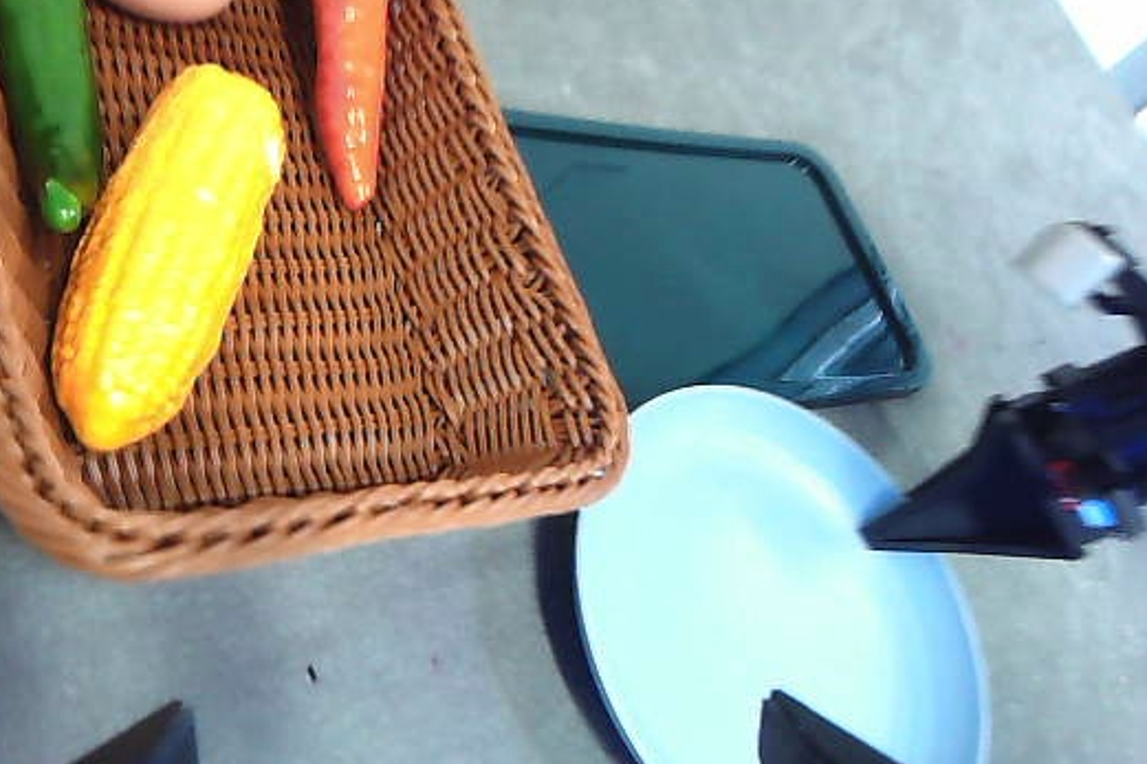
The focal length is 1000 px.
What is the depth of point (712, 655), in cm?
39.1
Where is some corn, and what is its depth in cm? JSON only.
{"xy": [168, 252], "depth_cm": 28.7}
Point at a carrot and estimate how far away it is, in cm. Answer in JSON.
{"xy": [351, 64], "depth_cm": 37.2}
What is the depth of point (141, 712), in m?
0.28
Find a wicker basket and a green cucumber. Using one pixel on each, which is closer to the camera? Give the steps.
Wicker basket: at (311, 527), depth ≈ 26.1 cm
Green cucumber: at (42, 64), depth ≈ 31.7 cm
Depths: 26.1 < 31.7
Closer to the camera: wicker basket
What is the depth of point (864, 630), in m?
0.44
